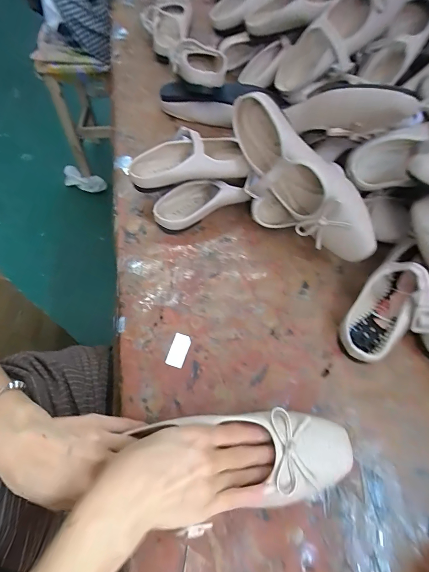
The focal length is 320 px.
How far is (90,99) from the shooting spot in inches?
55.71

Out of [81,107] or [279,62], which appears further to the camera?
[81,107]

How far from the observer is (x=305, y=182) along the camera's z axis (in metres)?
0.416

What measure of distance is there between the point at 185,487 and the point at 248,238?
0.332 m

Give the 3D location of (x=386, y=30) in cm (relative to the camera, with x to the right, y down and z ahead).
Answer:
(26.8, -39.8, 49.7)

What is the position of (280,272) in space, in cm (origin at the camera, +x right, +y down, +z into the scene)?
(9.2, -1.8, 44.8)

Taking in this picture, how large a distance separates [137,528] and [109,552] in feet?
0.072

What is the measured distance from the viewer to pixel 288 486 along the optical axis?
294 mm

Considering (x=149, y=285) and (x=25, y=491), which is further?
(x=149, y=285)

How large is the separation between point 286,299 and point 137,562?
1.049 feet

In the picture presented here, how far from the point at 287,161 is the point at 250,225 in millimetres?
128

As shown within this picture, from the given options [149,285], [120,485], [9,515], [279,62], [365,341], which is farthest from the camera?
[279,62]

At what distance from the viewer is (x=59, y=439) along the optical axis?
287 mm

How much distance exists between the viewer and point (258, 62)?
2.142 feet

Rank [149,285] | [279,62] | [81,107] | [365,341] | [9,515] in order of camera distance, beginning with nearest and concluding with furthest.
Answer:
1. [9,515]
2. [365,341]
3. [149,285]
4. [279,62]
5. [81,107]

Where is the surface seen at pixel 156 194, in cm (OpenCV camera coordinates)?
(-9.3, -14.7, 51.1)

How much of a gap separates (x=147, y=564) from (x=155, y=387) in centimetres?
16.1

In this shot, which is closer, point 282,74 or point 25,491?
point 25,491

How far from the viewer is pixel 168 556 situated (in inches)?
11.87

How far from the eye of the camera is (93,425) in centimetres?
30.5

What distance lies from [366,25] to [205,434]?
1.995ft

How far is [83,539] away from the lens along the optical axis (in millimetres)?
221

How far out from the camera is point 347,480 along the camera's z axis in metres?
0.329
